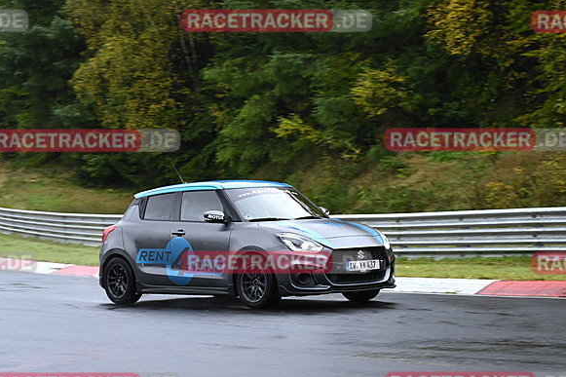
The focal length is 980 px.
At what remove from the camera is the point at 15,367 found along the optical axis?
9.24 metres

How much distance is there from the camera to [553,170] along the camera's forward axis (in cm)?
2332

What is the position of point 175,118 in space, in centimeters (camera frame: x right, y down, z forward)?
(-448, -293, 4067)

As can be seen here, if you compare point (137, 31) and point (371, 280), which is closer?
point (371, 280)

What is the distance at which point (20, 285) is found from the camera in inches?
733

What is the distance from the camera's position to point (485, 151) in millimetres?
26993

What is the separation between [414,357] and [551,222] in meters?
9.70

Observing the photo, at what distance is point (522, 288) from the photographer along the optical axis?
1433cm

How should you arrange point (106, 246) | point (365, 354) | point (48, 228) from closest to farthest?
point (365, 354)
point (106, 246)
point (48, 228)

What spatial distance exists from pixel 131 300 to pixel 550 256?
7832mm

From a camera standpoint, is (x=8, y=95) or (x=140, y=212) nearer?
(x=140, y=212)

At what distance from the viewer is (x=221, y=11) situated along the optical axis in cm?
3901

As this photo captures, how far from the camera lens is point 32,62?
176 feet

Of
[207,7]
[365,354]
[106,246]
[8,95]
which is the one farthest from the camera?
[8,95]

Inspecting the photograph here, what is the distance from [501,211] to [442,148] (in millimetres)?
10939

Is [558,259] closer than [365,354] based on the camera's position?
No

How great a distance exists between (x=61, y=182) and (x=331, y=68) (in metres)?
21.4

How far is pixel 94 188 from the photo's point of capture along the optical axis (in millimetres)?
47505

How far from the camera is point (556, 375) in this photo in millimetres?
7595

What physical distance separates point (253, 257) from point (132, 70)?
92.4 ft

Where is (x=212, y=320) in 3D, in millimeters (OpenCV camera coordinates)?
(-877, 1655, 12229)

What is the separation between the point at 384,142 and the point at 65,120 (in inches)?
829

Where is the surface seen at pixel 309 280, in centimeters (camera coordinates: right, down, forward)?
(33, 115, 1228)
